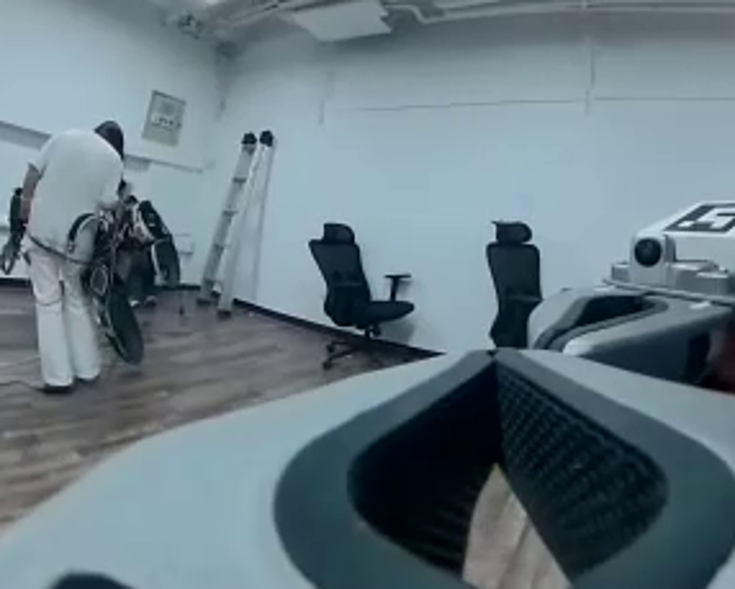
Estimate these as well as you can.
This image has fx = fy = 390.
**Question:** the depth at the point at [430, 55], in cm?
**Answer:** 305.0 cm.

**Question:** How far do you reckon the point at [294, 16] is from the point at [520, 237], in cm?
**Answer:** 295.3 cm.

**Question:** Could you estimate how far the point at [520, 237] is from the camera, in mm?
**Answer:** 2593 mm.

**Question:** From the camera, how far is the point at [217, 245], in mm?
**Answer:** 4532 mm.

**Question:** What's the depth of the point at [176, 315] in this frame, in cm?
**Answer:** 410.2 cm.

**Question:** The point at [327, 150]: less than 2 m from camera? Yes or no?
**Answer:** No.

